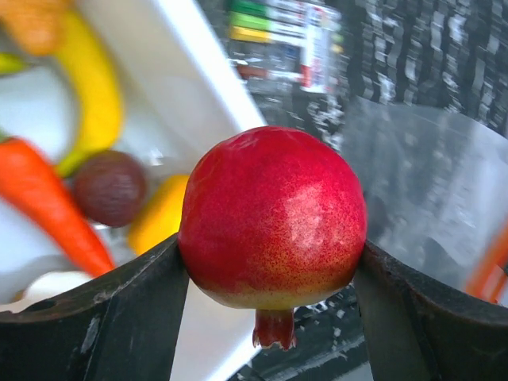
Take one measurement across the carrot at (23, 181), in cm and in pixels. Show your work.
Actual size ≈ 3.7 cm
Opposite edges: (5, 200), (46, 160)
Apparent size = √((46 - 5)² + (200 - 160)²) = 57 px
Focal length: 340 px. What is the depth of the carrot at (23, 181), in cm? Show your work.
Distance = focal length × actual size / apparent size = 340 × 3.7 / 57 = 22.1 cm
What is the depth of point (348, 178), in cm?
11.7
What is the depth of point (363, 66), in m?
0.444
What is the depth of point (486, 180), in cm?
27.4
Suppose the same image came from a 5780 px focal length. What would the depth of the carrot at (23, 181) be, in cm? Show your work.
Distance = focal length × actual size / apparent size = 5780 × 3.7 / 57 = 375.2 cm
